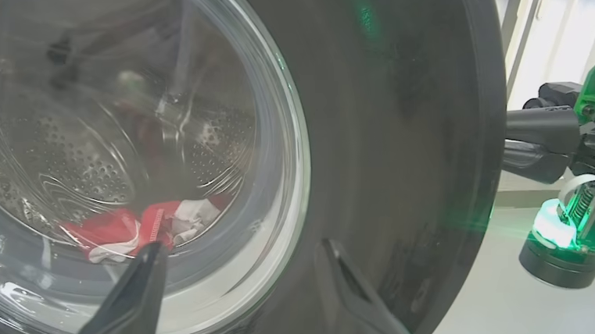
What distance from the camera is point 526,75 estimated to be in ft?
4.767

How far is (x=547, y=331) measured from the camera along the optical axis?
0.822 m

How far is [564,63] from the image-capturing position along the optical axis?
1458 millimetres

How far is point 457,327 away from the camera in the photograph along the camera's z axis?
80.9 centimetres

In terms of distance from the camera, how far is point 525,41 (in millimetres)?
1385

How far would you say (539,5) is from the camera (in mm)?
1333
